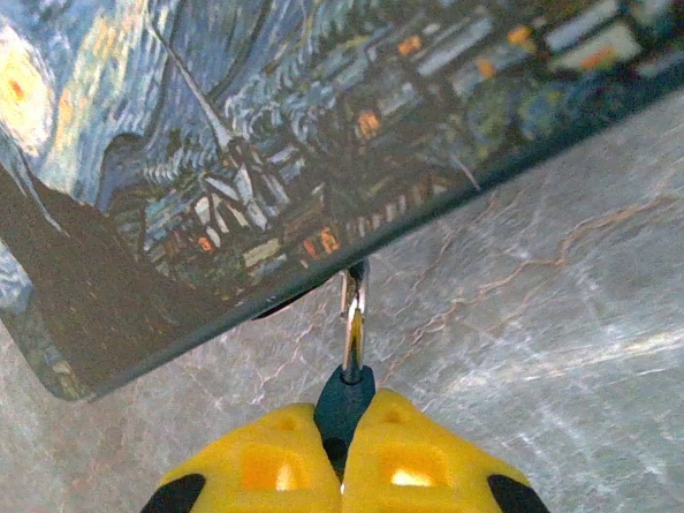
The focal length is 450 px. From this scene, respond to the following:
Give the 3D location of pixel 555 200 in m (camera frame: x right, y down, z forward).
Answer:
(0.057, -0.015, 0.120)

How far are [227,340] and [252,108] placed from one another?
0.15 meters

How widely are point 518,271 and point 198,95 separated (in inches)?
3.95

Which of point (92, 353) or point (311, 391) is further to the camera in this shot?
point (311, 391)

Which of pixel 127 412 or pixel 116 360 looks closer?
pixel 116 360

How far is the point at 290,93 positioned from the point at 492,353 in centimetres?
11.1

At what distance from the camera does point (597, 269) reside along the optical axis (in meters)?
0.12

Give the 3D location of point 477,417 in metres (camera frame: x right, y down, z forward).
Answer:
(0.046, 0.055, 0.153)

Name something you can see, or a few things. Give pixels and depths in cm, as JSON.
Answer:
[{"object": "tiny blue padlock", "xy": [346, 399], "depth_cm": 9.1}]

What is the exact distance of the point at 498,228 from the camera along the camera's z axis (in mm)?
129

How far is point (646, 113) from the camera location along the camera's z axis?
105mm

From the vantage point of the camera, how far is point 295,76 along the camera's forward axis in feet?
0.20

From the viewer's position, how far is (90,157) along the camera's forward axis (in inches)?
3.30

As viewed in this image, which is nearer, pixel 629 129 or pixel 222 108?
pixel 222 108

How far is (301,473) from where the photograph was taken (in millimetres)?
70

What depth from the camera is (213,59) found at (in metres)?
0.07

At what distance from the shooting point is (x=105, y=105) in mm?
78

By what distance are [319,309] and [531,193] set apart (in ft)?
0.28
